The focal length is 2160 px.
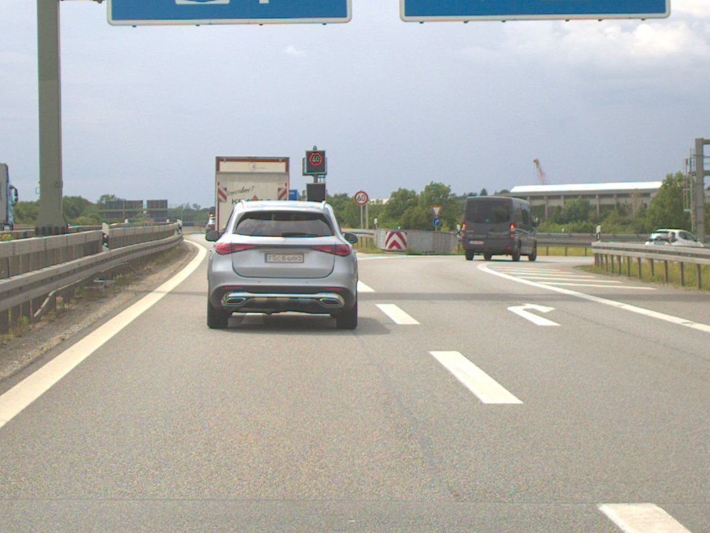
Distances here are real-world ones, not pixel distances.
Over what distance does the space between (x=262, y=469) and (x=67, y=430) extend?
101 inches

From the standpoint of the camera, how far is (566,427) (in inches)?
598

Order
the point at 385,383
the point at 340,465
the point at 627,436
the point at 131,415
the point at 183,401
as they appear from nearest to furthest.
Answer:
the point at 340,465 → the point at 627,436 → the point at 131,415 → the point at 183,401 → the point at 385,383

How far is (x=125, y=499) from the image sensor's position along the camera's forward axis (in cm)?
1107

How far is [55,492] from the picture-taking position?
37.5 ft

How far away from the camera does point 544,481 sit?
12106 millimetres

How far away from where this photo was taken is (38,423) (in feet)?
49.5

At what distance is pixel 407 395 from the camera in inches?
697

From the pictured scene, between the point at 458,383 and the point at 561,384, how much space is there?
0.90 metres

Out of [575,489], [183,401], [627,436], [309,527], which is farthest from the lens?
[183,401]

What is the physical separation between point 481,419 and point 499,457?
2368 mm

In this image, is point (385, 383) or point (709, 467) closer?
point (709, 467)

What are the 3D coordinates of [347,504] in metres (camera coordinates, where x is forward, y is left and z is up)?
(10.95, 0.04, -1.20)

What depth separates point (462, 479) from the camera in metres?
12.2

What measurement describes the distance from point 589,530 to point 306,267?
15525 millimetres

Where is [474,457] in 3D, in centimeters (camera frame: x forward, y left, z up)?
(1326, -74, -116)

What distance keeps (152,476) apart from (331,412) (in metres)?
4.04

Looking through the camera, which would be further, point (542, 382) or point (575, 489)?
point (542, 382)

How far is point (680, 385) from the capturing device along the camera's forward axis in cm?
1895

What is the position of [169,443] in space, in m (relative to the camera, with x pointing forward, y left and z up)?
(13.83, 1.19, -1.13)

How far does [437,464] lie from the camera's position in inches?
507

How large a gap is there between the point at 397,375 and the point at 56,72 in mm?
23795

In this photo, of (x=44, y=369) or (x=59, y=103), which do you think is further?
(x=59, y=103)
